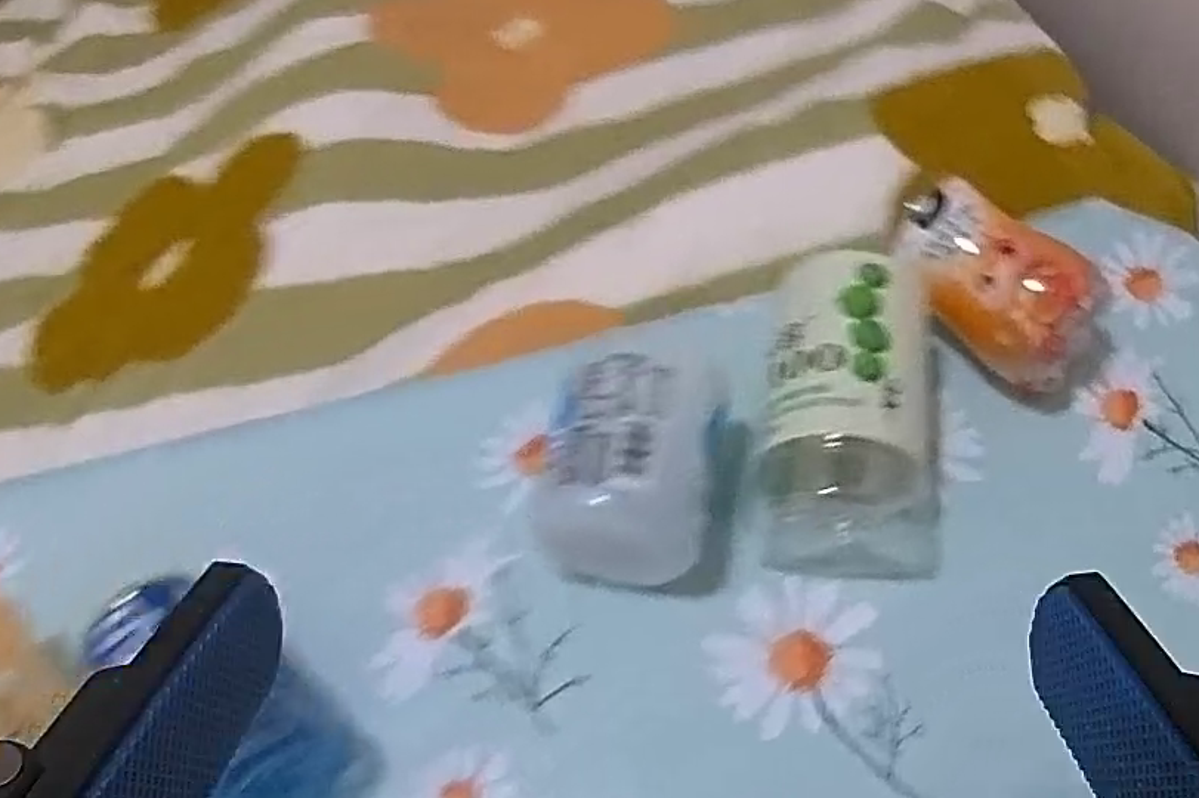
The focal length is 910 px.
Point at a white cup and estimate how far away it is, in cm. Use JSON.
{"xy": [630, 470], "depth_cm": 29.2}
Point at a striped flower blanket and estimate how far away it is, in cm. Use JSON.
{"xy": [370, 77], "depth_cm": 78.9}
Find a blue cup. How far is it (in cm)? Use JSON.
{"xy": [283, 742], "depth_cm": 24.8}
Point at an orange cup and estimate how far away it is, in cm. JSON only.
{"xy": [1022, 290], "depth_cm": 33.2}
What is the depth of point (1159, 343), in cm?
37.4
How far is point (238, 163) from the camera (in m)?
0.76
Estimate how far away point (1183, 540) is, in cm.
31.4
